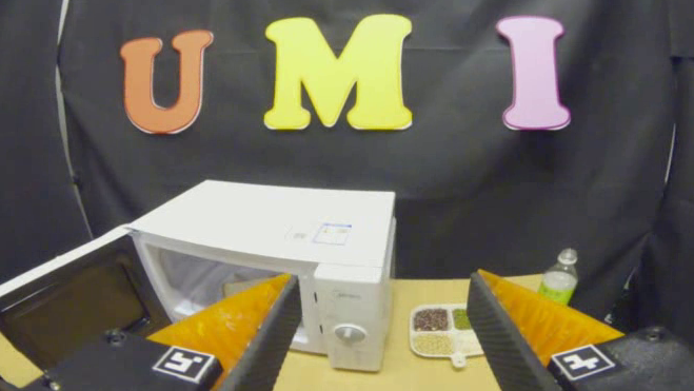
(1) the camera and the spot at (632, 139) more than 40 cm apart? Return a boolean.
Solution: True
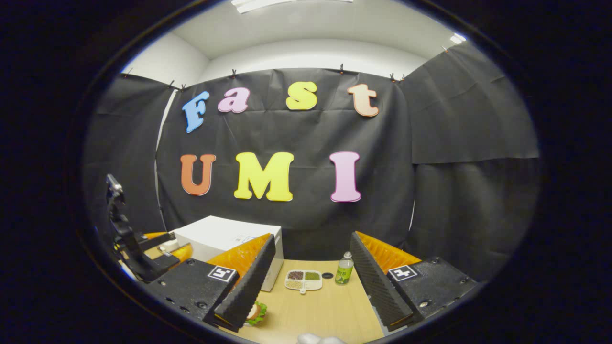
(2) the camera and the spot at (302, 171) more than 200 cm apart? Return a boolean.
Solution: False
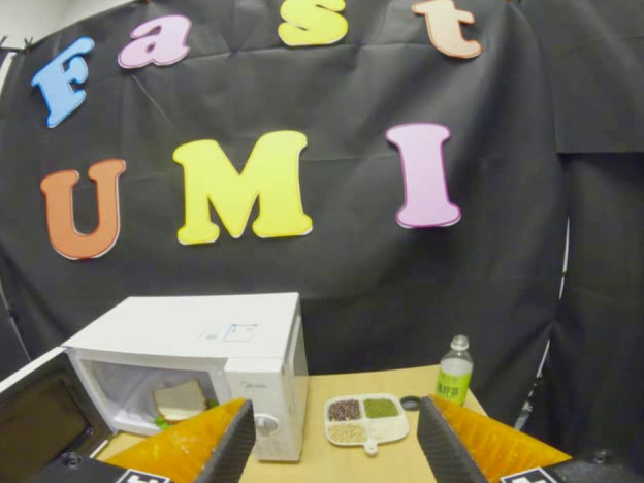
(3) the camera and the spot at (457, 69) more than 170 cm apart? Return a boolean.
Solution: False
